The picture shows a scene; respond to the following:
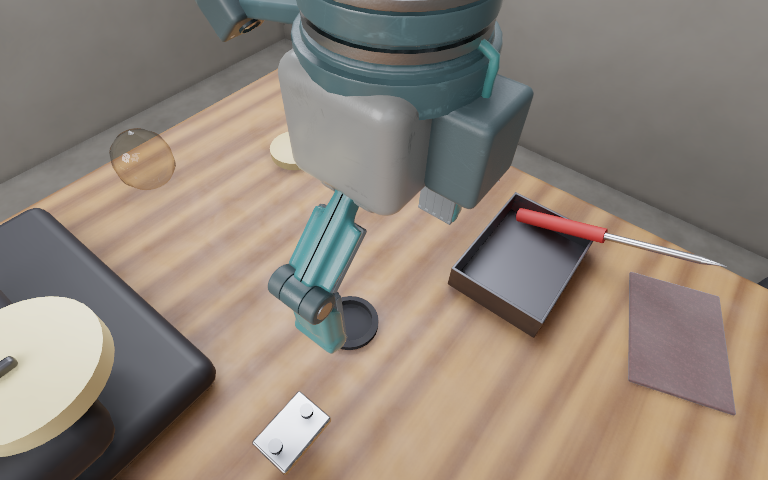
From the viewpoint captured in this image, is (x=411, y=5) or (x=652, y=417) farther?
(x=652, y=417)

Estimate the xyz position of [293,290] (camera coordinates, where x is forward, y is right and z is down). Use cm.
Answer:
(17.9, -3.7, 2.0)

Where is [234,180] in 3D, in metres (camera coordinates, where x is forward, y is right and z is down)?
(0.557, -0.188, -0.075)

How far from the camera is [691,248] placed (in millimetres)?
1522

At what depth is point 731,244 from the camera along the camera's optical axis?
5.049 ft

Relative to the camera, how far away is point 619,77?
1.441m

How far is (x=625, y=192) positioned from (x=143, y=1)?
1.972 meters

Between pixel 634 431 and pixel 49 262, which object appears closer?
pixel 634 431

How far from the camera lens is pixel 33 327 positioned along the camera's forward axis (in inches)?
12.01

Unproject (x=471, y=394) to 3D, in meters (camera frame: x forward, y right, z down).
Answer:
(0.396, 0.078, 0.138)

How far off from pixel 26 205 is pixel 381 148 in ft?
6.224

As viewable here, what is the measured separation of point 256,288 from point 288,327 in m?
0.059

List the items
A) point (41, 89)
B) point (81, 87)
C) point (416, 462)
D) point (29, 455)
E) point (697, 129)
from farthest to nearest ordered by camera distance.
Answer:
point (81, 87) > point (41, 89) > point (697, 129) > point (416, 462) > point (29, 455)

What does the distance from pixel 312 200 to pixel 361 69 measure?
420 millimetres

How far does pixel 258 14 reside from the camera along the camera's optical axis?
0.596ft

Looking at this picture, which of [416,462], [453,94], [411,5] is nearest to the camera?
[411,5]

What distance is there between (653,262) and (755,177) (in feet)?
4.073

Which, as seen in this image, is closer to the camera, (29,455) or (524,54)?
(29,455)

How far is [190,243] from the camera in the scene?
49.3cm

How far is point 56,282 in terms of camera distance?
1.363 feet

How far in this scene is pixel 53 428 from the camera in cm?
27.5

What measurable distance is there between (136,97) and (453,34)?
83.00 inches

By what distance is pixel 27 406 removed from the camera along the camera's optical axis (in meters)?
0.272
